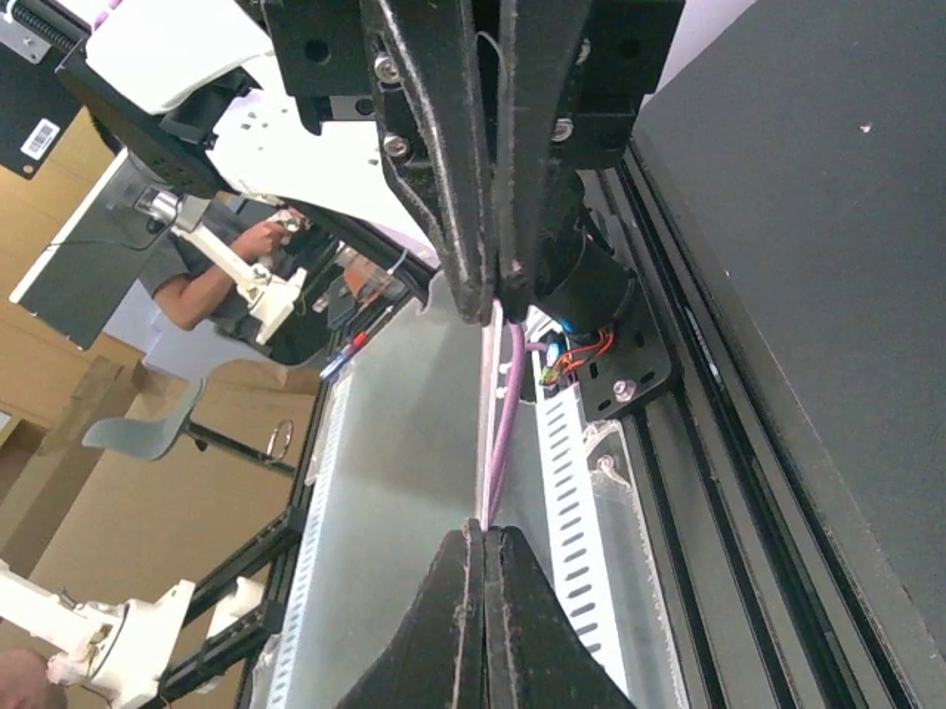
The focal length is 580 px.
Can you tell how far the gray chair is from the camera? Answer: 207.2 cm
